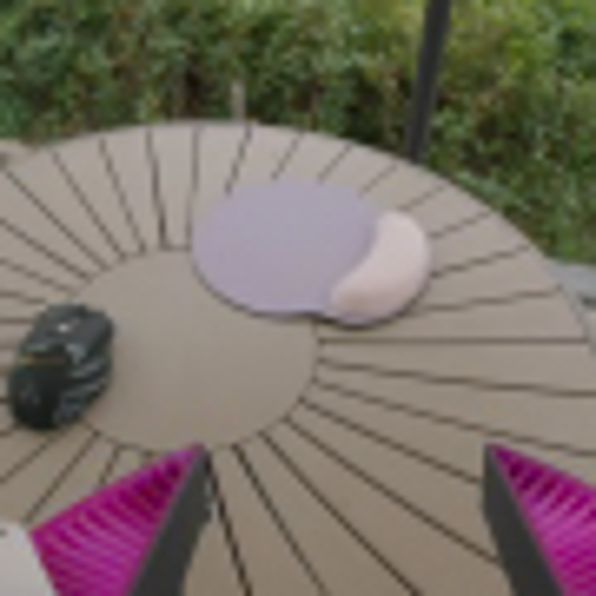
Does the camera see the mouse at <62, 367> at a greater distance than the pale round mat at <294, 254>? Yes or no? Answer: No
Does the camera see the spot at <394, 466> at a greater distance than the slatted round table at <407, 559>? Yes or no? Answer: Yes
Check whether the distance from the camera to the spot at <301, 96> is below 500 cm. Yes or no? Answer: Yes
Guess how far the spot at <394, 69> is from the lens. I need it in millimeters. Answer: About 1685 mm.
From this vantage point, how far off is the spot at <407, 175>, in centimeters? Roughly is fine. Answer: It's about 74 cm away.
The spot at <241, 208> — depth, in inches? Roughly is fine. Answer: Approximately 26 in.
